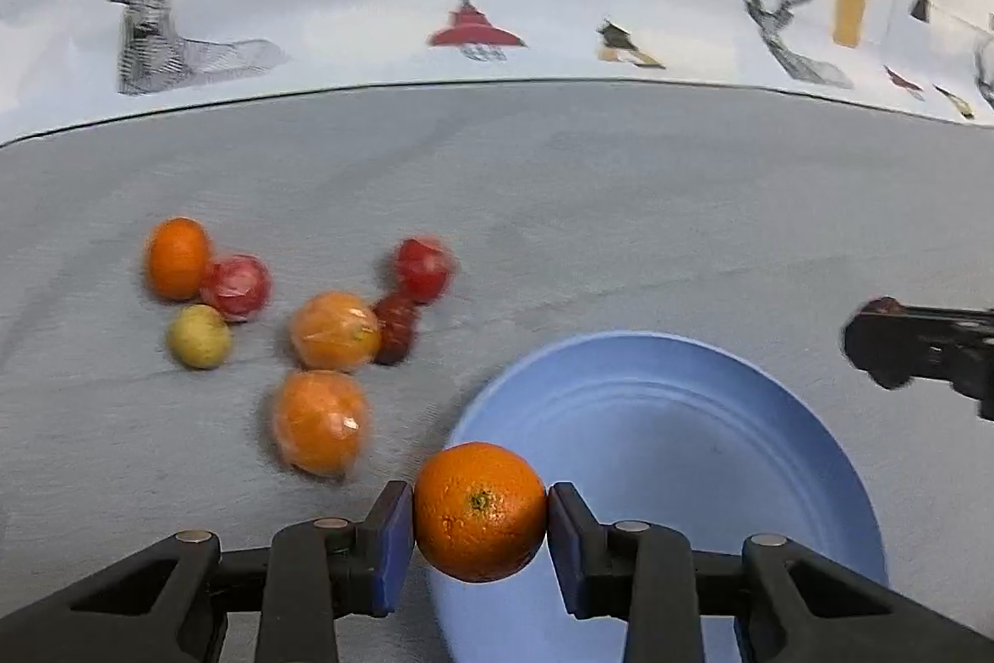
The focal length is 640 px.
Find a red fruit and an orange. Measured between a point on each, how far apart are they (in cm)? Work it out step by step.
Red fruit: pixel (237, 285), depth ≈ 26.0 cm
Orange: pixel (477, 495), depth ≈ 14.9 cm
Gap in the image plane ≈ 12.3 cm
Depth gap = 26.0 - 14.9 = 11.1 cm
Straight-line distance = √(gap in the image plane² + depth gap²) = √(12.3² + 11.1²) = 16.6 cm
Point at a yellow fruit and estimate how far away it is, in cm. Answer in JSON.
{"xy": [199, 334], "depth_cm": 24.7}
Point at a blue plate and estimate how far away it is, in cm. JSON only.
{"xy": [669, 430], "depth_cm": 28.1}
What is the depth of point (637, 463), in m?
0.268
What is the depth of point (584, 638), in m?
0.216
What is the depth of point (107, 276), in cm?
27.1
